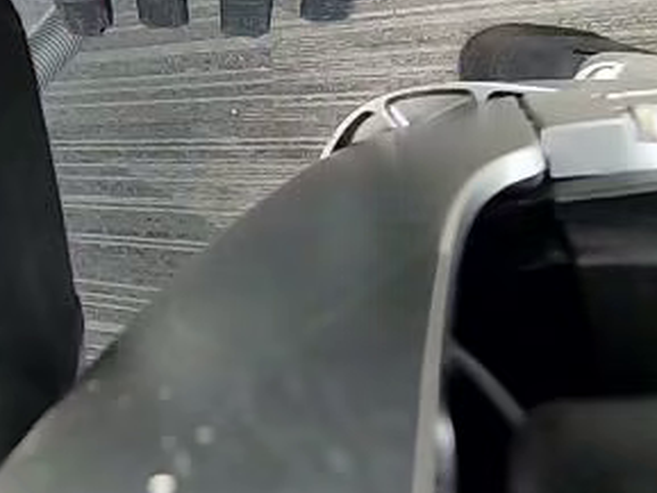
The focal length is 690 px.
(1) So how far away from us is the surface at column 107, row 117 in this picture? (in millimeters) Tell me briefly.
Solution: The camera is 750 mm from the surface at column 107, row 117.
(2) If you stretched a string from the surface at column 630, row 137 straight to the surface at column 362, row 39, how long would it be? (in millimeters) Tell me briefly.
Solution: Roughly 560 mm.
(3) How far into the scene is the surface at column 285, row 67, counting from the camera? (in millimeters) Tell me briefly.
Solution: Roughly 667 mm from the viewpoint.
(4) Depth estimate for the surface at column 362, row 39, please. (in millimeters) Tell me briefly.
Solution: Maybe 637 mm.
